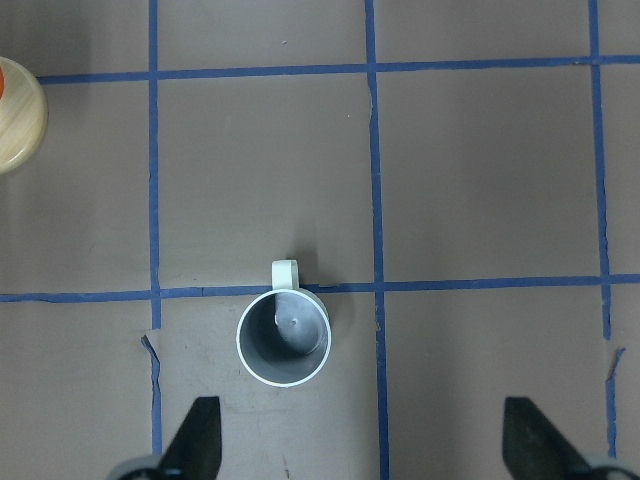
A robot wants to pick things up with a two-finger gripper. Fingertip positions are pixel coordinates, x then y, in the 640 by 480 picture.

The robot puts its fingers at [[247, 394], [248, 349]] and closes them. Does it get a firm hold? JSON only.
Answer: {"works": false, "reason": "finger_hits_object"}

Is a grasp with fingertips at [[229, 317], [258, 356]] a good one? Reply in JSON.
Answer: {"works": false, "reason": "finger_hits_object"}

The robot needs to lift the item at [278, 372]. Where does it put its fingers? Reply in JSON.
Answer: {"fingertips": [[239, 302], [283, 389]]}

